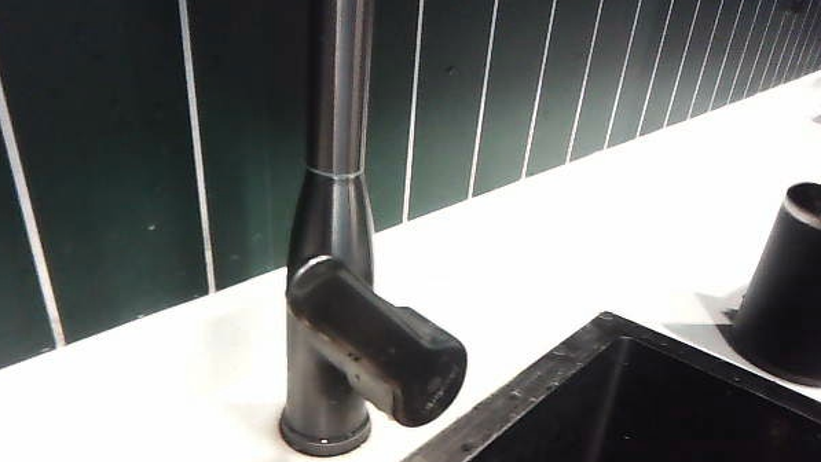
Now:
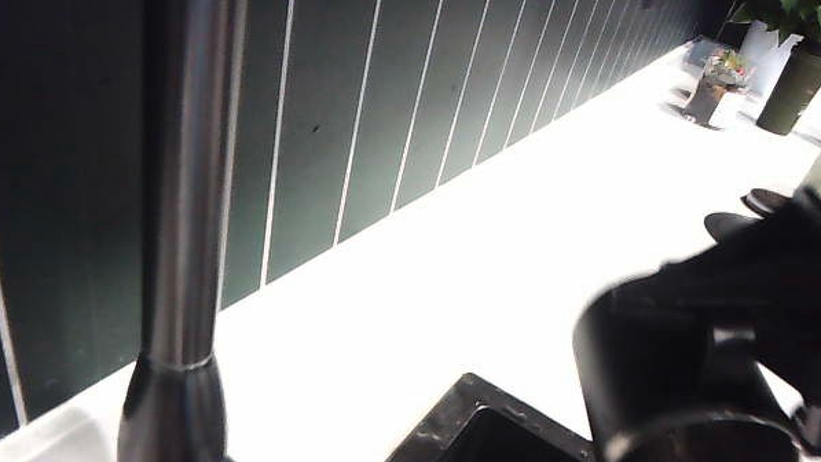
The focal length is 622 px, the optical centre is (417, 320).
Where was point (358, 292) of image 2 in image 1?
[494, 255]
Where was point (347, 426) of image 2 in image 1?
[484, 349]
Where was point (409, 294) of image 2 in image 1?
[543, 259]
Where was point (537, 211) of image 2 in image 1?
[676, 199]
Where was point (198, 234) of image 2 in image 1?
[348, 36]
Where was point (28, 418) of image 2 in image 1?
[216, 287]
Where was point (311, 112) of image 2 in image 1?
[444, 53]
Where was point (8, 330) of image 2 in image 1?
[206, 195]
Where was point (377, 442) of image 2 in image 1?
[513, 361]
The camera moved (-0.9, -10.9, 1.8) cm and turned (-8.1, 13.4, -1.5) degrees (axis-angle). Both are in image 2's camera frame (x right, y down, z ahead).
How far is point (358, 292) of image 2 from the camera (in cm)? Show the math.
In image 1: (494, 255)
Lens distortion: small
Corrected for the turn = (494, 255) rotated by (8.1, -13.4, 1.5) degrees = (351, 164)
Parallax in y = 164 − 292 = -128 px
Pixels from centre = 164 − 320 = -156 px
Depth = (focal length × move down − pixels from centre × move ahead) / parallax = (622 × (-10.9) − (-156) × 1.8) / (-128) = (-6779.8 − (-280.8)) / (-128) = -6499 / (-128) = 50.8 cm
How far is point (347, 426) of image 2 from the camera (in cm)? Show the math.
In image 1: (484, 349)
Lens distortion: small
Corrected for the turn = (484, 349) rotated by (8.1, -13.4, 1.5) degrees = (338, 260)
Parallax in y = 260 − 426 = -166 px
Pixels from centre = 260 − 320 = -60 px
Depth = (focal length × move down − pixels from centre × move ahead) / parallax = (622 × (-10.9) − (-60) × 1.8) / (-166) = (-6779.8 − (-108)) / (-166) = -6671.8 / (-166) = 40.2 cm
